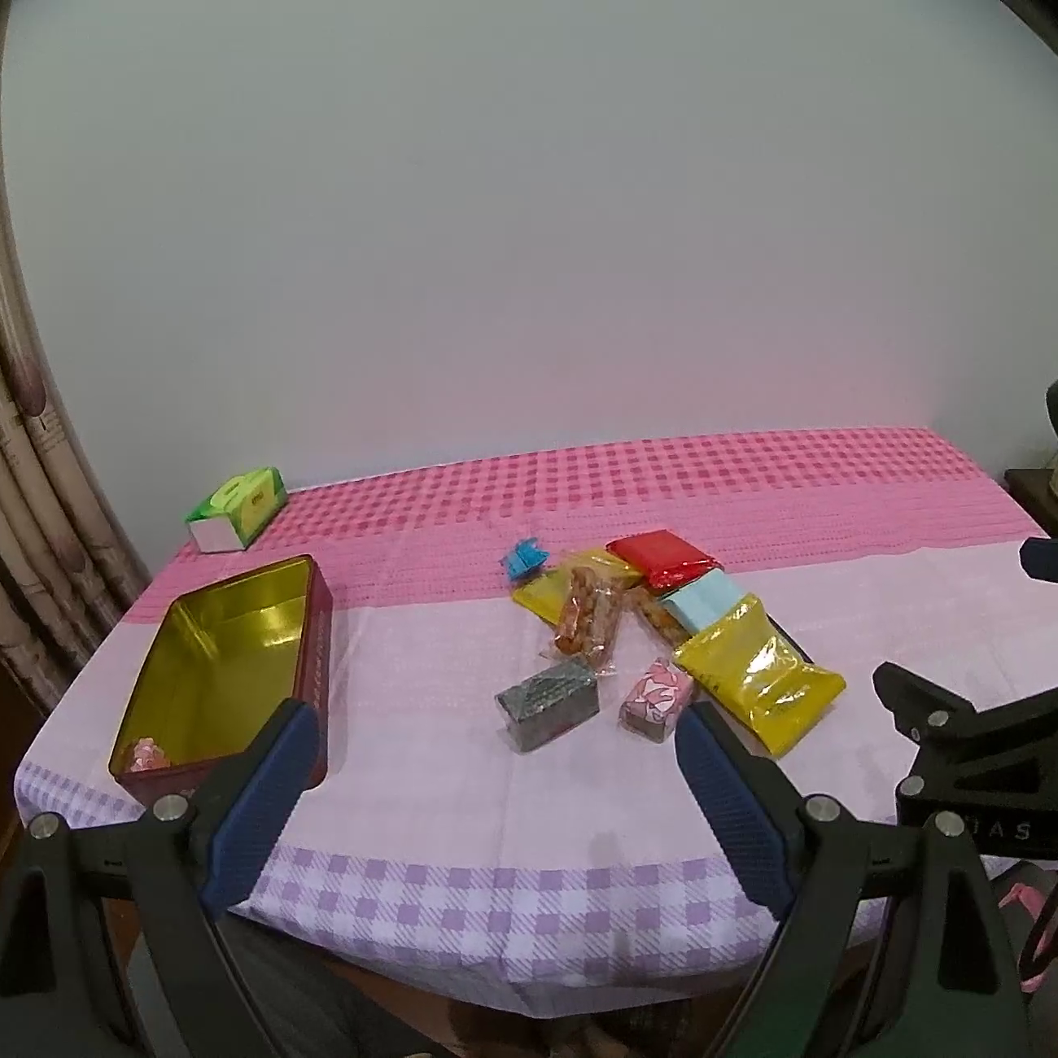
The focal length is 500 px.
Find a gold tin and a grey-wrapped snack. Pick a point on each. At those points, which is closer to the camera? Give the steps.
Gold tin: at (240, 644), depth ≈ 45.4 cm
Grey-wrapped snack: at (561, 696), depth ≈ 29.6 cm
Compare the depths: 29.6 < 45.4
Closer: grey-wrapped snack
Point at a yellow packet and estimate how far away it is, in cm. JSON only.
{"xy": [737, 659], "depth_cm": 28.5}
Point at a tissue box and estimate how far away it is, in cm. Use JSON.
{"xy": [240, 509], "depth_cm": 61.0}
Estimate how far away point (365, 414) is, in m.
0.67
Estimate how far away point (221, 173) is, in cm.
45.8
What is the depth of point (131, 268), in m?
0.54
